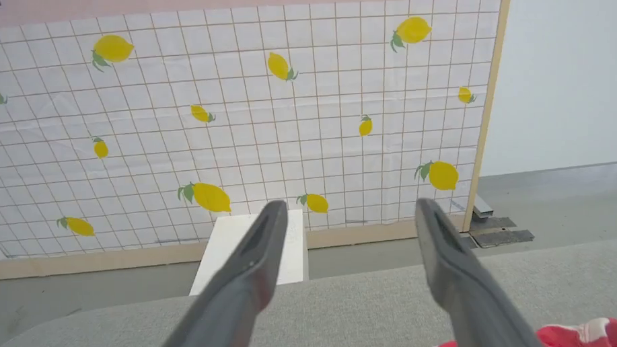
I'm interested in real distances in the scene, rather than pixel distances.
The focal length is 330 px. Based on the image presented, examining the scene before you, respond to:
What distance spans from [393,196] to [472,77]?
13.44 inches

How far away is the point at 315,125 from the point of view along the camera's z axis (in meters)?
0.754

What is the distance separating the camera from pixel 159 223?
0.866 meters

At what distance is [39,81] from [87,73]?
99 millimetres

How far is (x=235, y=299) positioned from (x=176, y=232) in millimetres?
881

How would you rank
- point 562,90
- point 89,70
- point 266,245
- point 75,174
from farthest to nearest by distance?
point 562,90
point 75,174
point 89,70
point 266,245

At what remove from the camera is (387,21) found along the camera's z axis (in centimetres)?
65.6

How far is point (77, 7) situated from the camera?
2.069 feet

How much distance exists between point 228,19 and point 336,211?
50.4 cm

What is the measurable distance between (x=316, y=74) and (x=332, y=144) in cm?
16.2

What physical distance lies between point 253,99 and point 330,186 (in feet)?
0.922

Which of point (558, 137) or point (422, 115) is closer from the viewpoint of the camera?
point (422, 115)

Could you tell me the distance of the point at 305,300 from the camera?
0.336 metres

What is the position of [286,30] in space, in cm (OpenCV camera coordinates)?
(-4.1, -28.3, 66.1)

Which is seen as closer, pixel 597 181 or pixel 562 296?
pixel 562 296

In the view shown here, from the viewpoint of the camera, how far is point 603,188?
1027 mm

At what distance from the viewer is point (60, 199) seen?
82.2 centimetres

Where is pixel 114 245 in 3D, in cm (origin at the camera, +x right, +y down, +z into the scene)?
(-50.9, 18.8, 89.4)

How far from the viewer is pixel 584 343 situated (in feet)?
0.697

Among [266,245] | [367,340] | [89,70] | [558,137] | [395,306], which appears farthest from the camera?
[558,137]

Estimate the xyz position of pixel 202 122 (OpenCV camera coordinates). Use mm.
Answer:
(-229, -113, 741)

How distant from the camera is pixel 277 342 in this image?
29.2 cm

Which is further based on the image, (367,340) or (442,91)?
(442,91)
